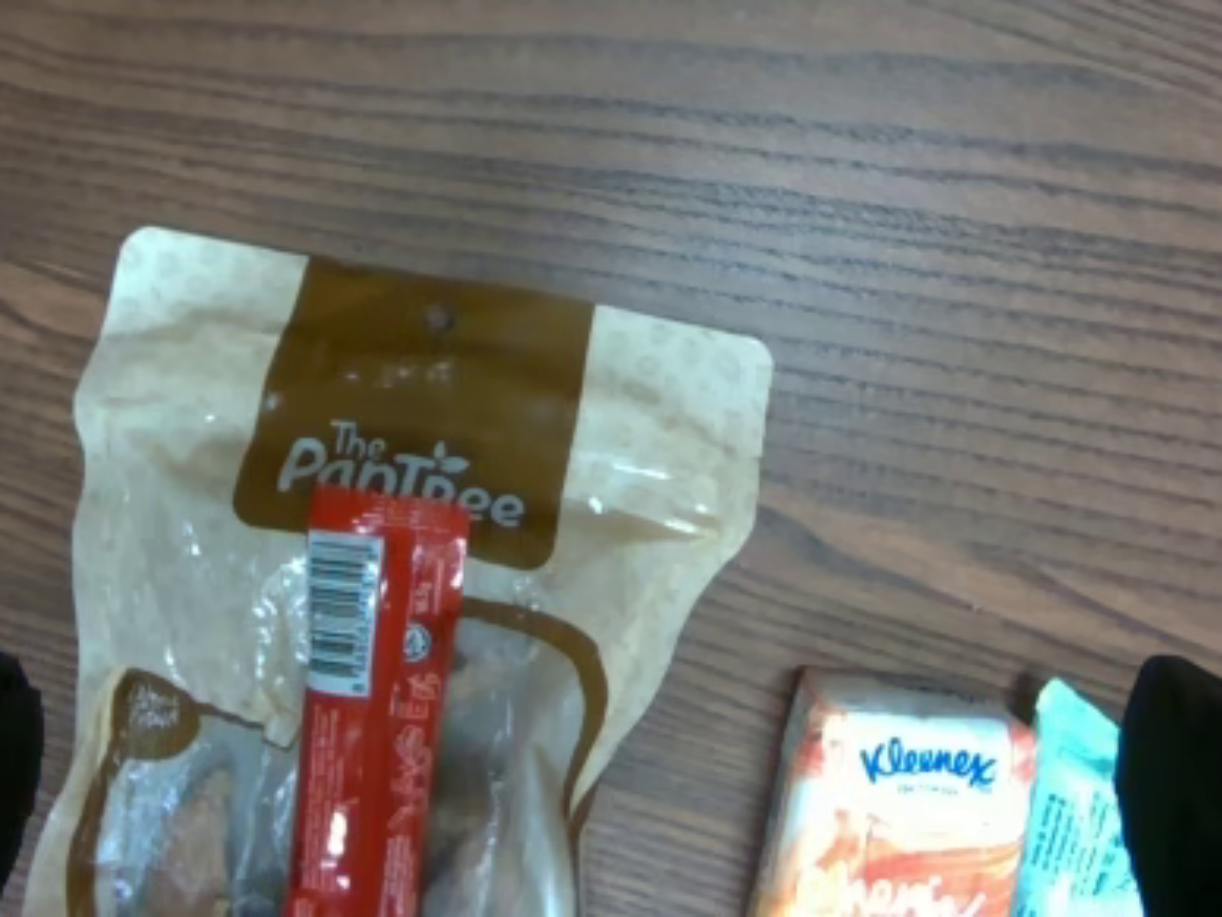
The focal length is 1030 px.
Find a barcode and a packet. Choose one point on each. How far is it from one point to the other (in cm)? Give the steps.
Barcode: pixel (344, 565), depth ≈ 21.2 cm
Packet: pixel (896, 833), depth ≈ 22.4 cm
Offset across the image ≈ 13.3 cm
Depth offset = 22.4 − 21.2 = 1.2 cm
Distance = √(offset across the image² + depth offset²) = √(13.3² + 1.2²) = 13.4 cm
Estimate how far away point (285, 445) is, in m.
0.222
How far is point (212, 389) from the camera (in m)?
0.227
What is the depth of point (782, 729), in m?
0.250
